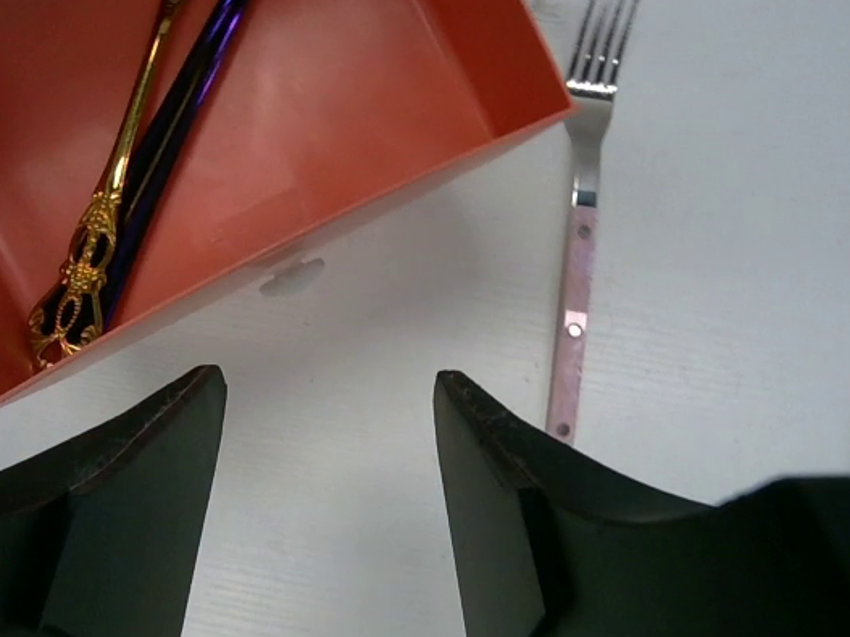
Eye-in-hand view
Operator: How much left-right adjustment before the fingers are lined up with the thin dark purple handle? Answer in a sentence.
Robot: In the left-right direction, the thin dark purple handle is displaced from the claw by 6.3cm to the left.
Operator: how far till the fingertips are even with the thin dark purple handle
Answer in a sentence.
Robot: The along-axis distance from the fingertips to the thin dark purple handle works out to 9.4cm.
